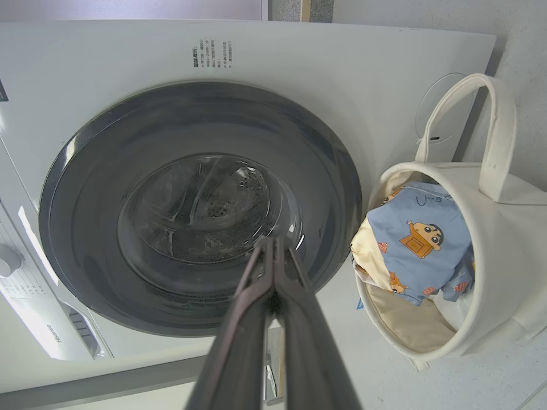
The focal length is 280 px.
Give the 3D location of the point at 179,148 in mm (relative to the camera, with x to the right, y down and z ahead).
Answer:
(-124, -74, 366)

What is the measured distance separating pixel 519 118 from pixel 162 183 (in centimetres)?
56.8

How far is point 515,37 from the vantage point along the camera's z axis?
0.411m

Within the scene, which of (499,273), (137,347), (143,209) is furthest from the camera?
(137,347)

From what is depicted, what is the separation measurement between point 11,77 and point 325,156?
389mm

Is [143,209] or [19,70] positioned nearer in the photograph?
[19,70]

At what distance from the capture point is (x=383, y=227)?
0.422m

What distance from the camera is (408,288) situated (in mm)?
426

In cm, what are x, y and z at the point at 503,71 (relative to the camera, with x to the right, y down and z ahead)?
(37.1, -21.6, 43.3)

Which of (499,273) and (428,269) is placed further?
(428,269)

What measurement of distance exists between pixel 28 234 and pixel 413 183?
582mm

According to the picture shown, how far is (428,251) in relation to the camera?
380 millimetres

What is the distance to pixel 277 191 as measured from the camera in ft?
1.587

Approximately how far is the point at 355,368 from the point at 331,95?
1.089 metres

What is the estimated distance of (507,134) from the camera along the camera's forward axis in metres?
0.275

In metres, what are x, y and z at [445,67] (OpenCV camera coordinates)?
(0.257, -0.207, 0.410)

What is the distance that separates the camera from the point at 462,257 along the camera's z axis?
357mm

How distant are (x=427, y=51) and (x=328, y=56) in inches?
5.94

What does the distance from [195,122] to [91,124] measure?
11.4 cm

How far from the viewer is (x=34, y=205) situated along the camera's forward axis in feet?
1.272

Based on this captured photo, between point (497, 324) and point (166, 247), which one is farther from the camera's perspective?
point (166, 247)

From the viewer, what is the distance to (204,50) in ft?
1.095

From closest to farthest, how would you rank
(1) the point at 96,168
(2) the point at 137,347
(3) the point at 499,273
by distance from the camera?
(3) the point at 499,273 < (1) the point at 96,168 < (2) the point at 137,347
